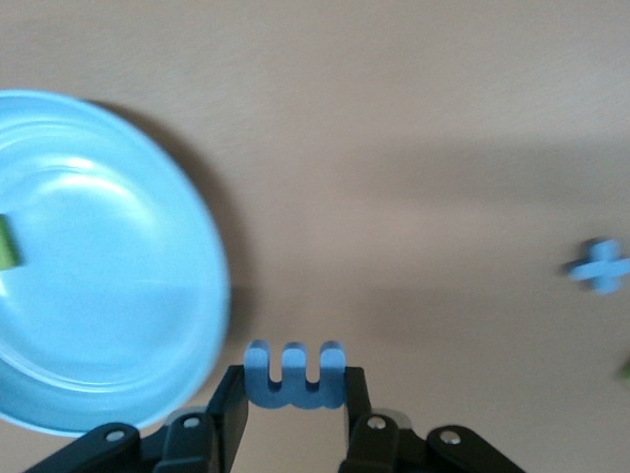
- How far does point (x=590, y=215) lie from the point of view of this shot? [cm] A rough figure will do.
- 22 cm.
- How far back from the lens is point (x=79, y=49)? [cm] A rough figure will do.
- 22 cm.
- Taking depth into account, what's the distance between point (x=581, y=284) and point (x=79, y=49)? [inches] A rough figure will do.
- 12 in.
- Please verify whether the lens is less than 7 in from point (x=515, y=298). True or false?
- False.
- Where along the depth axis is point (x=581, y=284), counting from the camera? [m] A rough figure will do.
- 0.23 m.
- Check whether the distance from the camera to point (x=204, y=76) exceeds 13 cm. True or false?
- True.
